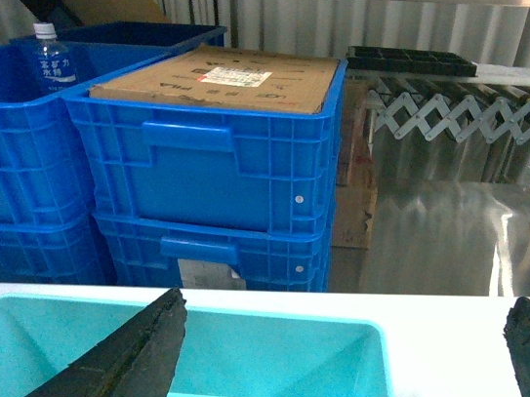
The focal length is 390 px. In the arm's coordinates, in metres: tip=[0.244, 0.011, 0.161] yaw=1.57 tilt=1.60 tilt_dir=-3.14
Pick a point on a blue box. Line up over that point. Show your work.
Blue box: pixel (262, 377)
Going straight down, the gripper lands: below the picture
Gap right in the picture ~ -0.047 m
Gap up in the picture ~ 0.155 m
Picture right, in the arm's axes = (cos(yaw), sin(yaw)) = (cos(1.57), sin(1.57)) = (0.001, 1.000)
Picture up, in the arm's axes = (-sin(yaw), cos(yaw)) = (-1.000, 0.001)
Move = gap right * picture right + gap up * picture up = -0.047 * (0.001, 1.000) + 0.155 * (-1.000, 0.001) = (-0.155, -0.047) m
New position = tip + move = (0.244, 0.011) + (-0.155, -0.047) = (0.089, -0.036) m
Distance to move = sqrt((-0.155)**2 + (-0.047)**2) = 0.162 m
Lined up before moving (within 0.02 m)? 0.162 >= 0.02, so no
